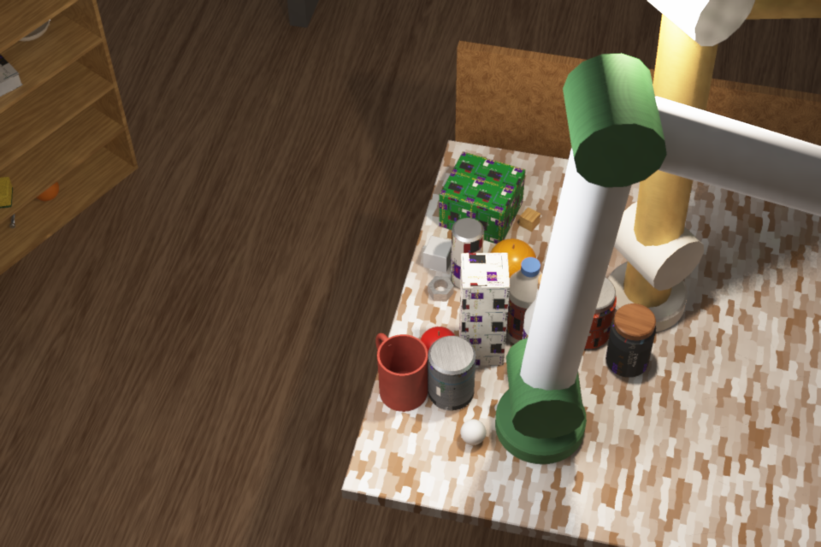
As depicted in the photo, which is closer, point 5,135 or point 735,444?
point 735,444

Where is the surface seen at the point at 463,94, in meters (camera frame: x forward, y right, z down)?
(2.564, 0.103, -0.346)

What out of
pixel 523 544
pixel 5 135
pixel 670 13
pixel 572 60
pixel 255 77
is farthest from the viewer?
pixel 255 77

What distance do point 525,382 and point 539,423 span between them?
0.226ft

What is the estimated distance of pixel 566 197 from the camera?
165.8cm

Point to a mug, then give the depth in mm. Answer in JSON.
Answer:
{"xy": [402, 361], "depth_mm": 2144}

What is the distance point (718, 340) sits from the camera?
7.224ft

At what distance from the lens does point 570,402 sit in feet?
6.376

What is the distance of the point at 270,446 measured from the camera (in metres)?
2.965

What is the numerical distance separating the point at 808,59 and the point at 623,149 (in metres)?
2.416

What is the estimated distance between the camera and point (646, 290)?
2170 millimetres

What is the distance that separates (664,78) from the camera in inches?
71.26

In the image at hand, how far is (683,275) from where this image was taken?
2.139 metres

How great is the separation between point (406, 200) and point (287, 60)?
633 mm

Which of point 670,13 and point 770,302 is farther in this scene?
point 770,302

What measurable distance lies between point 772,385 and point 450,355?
53.4cm

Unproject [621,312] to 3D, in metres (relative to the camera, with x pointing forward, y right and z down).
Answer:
(2.094, 0.332, 0.061)

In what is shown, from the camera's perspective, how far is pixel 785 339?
220.1 cm
